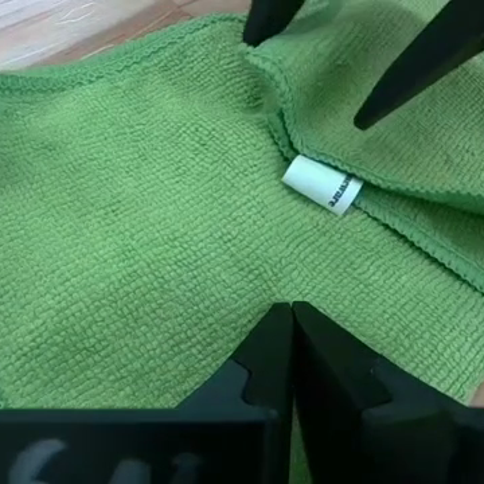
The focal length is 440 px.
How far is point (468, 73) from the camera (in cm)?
16.0
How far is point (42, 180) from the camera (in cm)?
11.4
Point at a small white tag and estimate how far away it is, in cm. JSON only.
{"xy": [324, 187], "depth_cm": 12.6}
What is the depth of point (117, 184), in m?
0.118
